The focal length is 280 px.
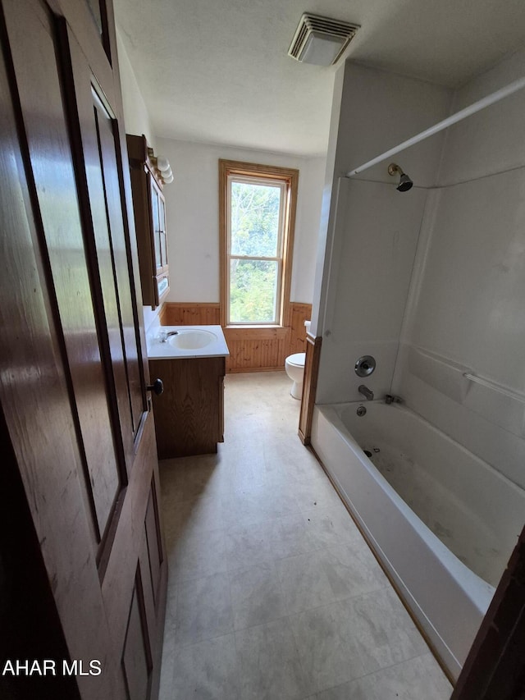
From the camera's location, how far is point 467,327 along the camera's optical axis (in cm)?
167

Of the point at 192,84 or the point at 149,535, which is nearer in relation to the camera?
the point at 149,535

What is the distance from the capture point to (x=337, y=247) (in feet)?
5.91

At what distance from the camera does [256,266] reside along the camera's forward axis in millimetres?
3348

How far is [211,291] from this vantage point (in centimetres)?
327

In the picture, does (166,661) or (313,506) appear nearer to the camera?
(166,661)

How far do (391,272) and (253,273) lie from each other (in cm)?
179

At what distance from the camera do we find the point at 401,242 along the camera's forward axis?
6.20 feet

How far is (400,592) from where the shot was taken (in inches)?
50.5

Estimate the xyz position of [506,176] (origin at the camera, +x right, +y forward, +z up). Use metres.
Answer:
(1.27, 1.44, 0.90)

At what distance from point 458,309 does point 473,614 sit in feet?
4.84

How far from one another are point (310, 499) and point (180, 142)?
133 inches

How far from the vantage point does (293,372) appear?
2.87 m

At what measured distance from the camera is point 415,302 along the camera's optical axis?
2.01 meters

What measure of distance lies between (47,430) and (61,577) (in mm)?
177

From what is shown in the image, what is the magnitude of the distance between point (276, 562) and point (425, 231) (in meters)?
2.20

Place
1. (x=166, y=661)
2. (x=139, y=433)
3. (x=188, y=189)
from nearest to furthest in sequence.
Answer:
1. (x=139, y=433)
2. (x=166, y=661)
3. (x=188, y=189)

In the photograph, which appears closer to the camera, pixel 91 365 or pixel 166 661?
pixel 91 365

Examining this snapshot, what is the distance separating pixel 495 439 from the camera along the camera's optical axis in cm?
153

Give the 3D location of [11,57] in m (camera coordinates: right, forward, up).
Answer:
(-0.27, 0.29, 0.31)

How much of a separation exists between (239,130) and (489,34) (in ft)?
5.90

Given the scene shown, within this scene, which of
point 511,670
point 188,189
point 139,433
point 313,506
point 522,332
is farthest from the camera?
point 188,189

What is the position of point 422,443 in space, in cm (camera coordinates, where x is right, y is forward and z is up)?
(111, 192, -65)
